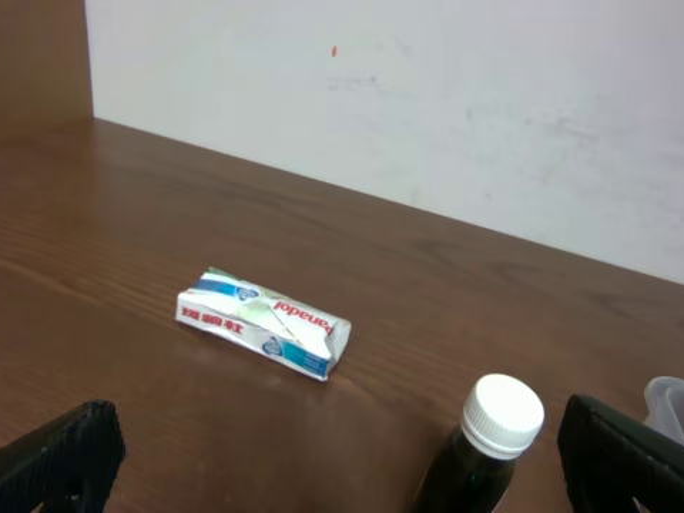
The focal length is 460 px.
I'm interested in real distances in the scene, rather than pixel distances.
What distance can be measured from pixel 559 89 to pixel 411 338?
1.080 feet

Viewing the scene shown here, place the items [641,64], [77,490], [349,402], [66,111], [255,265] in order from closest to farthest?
[77,490]
[349,402]
[255,265]
[641,64]
[66,111]

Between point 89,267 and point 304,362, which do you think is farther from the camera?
point 89,267

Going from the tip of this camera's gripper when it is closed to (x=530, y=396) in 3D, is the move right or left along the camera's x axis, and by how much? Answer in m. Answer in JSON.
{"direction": "right", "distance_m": 0.082}

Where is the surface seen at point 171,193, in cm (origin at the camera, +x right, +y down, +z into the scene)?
(-19.7, -7.3, 52.9)

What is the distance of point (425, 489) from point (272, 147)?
0.498 meters

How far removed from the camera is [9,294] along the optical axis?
0.342m

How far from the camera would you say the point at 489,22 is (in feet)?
1.620

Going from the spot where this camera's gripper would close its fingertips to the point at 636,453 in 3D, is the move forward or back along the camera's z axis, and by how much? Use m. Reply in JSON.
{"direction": "back", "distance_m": 0.027}

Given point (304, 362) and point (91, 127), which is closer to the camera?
point (304, 362)

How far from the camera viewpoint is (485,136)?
1.798 feet

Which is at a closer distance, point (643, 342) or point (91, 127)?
point (643, 342)

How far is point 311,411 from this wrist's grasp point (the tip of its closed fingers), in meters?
0.223

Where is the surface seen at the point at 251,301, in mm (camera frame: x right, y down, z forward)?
(-66, 32, 333)

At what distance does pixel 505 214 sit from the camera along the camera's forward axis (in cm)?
58.5

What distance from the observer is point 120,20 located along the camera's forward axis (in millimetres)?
596

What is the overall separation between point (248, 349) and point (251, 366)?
0.058 feet

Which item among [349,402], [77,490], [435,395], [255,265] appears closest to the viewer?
[77,490]

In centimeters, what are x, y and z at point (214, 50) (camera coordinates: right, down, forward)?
(-16.2, -26.1, 58.2)

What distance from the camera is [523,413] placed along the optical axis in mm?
185

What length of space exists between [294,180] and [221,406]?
38.1 centimetres

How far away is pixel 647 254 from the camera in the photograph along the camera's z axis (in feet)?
1.848

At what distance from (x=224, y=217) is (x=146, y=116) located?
26.2cm

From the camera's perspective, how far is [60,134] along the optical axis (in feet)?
2.005

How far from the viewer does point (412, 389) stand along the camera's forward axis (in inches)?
13.40

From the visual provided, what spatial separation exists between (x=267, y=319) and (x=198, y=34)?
43.2cm

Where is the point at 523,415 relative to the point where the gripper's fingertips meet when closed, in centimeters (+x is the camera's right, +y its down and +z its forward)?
(7.6, 2.9, 9.0)
